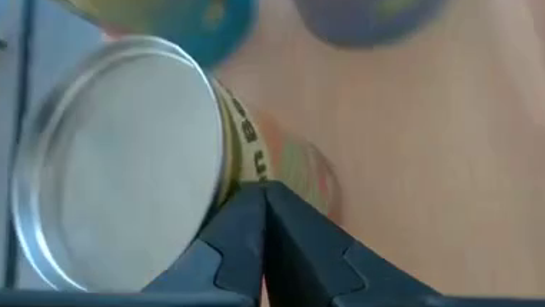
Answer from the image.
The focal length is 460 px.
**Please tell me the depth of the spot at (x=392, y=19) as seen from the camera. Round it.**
18cm

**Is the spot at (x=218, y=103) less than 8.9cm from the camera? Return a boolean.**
false

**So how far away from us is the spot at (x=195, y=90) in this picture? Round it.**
12cm

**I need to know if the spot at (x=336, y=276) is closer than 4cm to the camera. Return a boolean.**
false

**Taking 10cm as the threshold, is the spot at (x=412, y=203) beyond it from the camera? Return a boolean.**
true

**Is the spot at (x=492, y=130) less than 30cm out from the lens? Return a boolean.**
true

